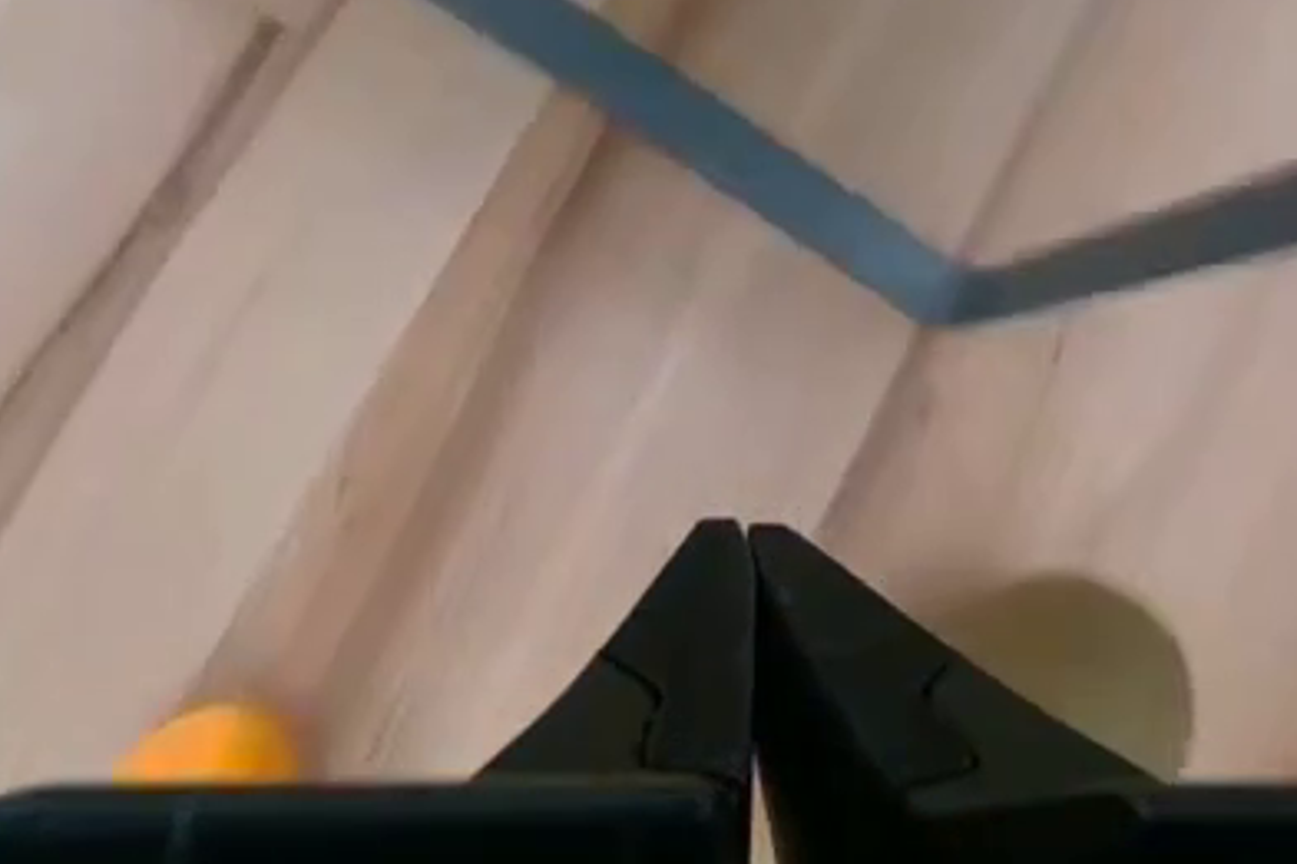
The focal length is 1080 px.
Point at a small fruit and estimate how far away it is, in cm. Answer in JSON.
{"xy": [220, 746], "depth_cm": 17.7}
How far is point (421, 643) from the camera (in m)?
0.20
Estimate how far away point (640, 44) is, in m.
0.22
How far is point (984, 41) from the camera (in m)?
0.24
